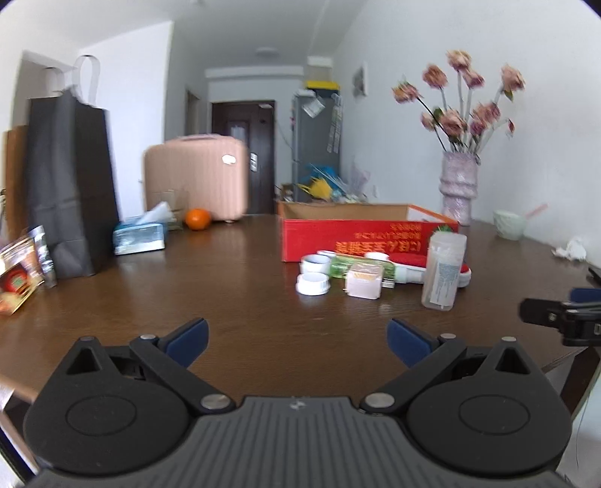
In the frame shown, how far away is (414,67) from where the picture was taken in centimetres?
126.4

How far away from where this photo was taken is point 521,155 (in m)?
0.661

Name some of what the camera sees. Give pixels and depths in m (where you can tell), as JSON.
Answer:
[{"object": "tissue pack", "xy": [139, 236], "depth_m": 0.480}, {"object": "pink suitcase", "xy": [197, 176], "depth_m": 0.688}, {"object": "black paper bag", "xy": [69, 180], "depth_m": 0.316}, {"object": "cream charger block", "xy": [364, 285], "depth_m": 0.320}, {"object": "red cardboard box", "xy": [366, 234], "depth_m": 0.438}, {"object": "clear cotton-swab container", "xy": [443, 270]}]

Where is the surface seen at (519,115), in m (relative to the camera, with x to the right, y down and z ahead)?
(0.728, -0.447, 0.627)

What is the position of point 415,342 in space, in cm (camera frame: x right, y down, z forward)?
(4.8, 3.7, 10.3)

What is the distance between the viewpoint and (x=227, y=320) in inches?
10.86

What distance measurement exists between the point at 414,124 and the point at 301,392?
1620 millimetres

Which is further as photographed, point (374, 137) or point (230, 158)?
point (374, 137)

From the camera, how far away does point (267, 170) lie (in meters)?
4.776

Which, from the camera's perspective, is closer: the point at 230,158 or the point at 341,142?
the point at 230,158

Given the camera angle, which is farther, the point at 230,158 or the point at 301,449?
the point at 230,158

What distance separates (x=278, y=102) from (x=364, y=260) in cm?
482.5

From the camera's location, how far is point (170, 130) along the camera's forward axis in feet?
8.712

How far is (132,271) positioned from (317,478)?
0.445 metres

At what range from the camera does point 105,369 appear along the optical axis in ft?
0.203

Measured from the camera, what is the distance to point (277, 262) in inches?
17.54

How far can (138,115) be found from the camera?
91.92 inches

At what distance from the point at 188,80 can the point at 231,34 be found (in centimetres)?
88.2
